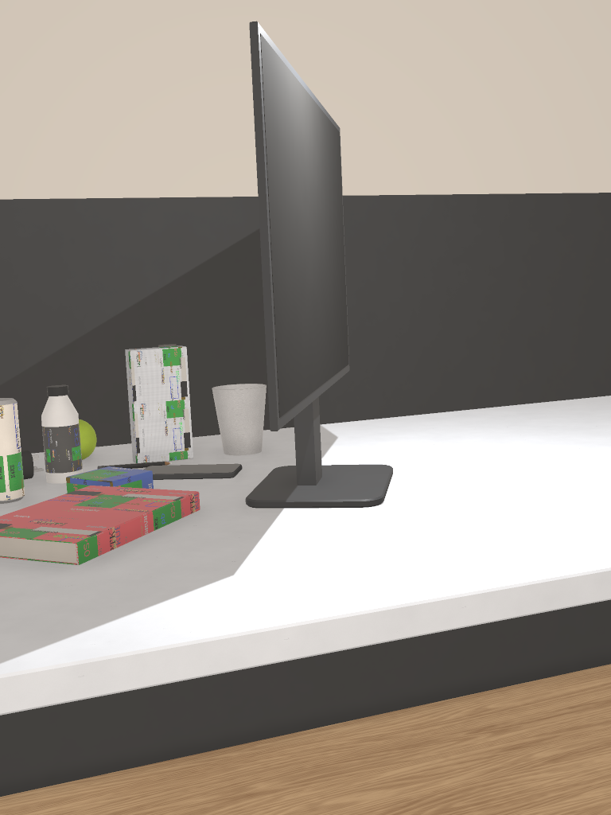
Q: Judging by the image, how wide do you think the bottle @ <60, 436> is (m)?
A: around 0.05m
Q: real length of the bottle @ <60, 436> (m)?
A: around 0.14m
